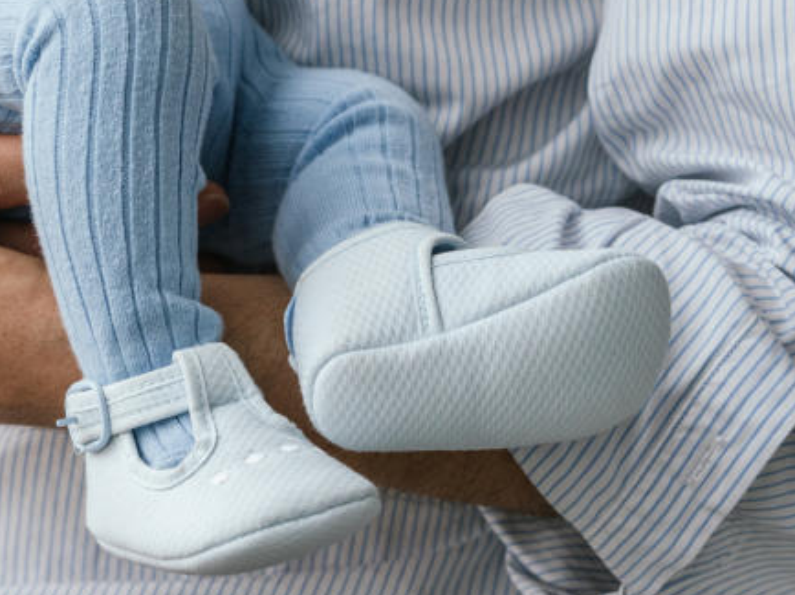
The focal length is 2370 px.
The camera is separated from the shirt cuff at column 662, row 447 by 741mm.
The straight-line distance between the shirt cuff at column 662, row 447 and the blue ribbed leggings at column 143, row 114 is 197mm.
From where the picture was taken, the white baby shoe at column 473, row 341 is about 661mm away.
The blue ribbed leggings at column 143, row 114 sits 699mm from the camera.
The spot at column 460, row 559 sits 829mm from the camera.
